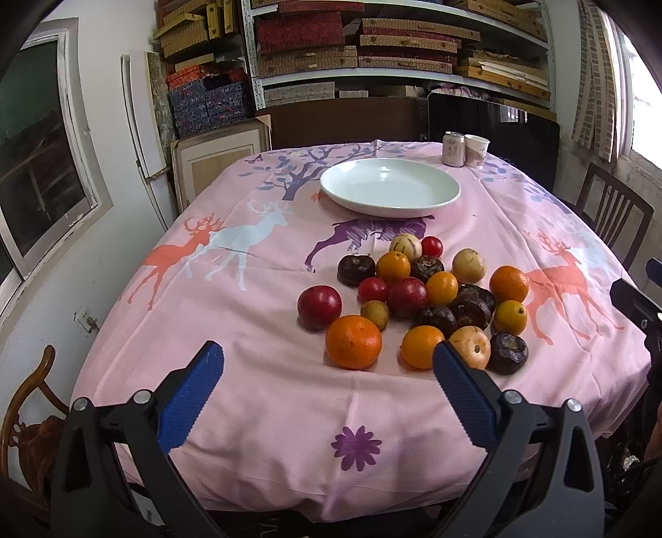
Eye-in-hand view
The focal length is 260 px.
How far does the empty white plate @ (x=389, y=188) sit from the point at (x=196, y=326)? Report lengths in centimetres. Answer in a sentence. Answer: Measured in 3D, the distance from the point at (x=196, y=326) to the empty white plate @ (x=389, y=188) is 39.9 centimetres.
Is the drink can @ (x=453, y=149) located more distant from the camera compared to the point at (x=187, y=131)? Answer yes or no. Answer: no
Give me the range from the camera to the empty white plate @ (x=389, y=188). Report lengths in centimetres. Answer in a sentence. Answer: The camera sees the empty white plate @ (x=389, y=188) at a depth of 45.7 centimetres.
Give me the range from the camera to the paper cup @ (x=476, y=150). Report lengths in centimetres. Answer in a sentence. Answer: Measured from the camera, the paper cup @ (x=476, y=150) is 53.1 centimetres away.
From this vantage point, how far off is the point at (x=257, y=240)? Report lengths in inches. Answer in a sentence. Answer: Along the camera's viewing axis, the point at (x=257, y=240) is 14.2 inches out.
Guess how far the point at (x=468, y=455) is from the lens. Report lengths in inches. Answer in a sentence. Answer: In this image, the depth of the point at (x=468, y=455) is roughly 4.7 inches.
